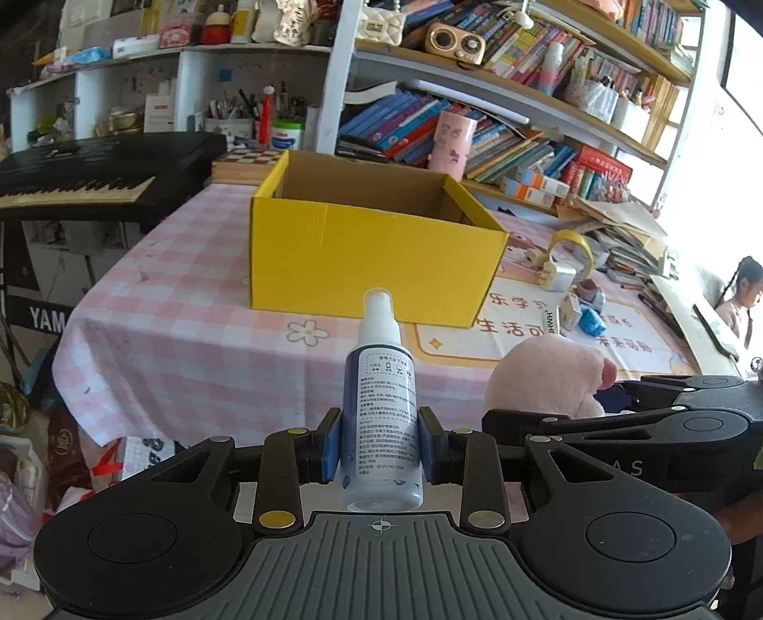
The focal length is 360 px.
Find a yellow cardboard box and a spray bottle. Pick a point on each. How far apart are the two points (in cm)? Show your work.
Yellow cardboard box: pixel (372, 267), depth ≈ 32.5 cm
Spray bottle: pixel (380, 420), depth ≈ 12.7 cm
Gap in the image plane ≈ 9.0 cm
Depth gap = 32.5 - 12.7 = 19.8 cm
Total distance = sqrt(gap in the image plane^2 + depth gap^2) = sqrt(9.0^2 + 19.8^2) = 21.7 cm
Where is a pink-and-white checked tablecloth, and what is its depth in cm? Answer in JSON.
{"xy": [191, 334], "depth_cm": 29.1}
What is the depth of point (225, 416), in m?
0.349
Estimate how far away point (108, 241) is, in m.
0.835
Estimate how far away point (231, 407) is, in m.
0.341
